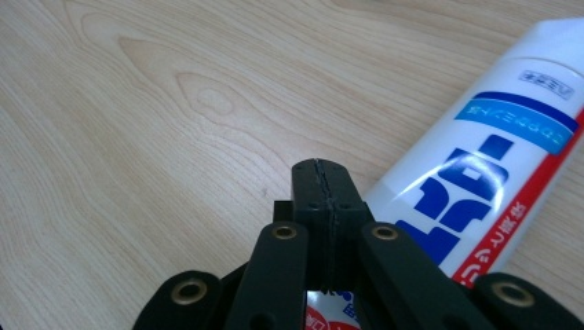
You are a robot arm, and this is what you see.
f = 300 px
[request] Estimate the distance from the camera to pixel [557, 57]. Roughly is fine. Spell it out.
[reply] one hundred three millimetres
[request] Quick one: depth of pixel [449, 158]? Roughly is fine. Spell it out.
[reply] ninety-seven millimetres
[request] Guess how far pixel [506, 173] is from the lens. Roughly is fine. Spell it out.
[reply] ninety-one millimetres
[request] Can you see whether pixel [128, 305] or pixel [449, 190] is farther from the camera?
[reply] pixel [128, 305]
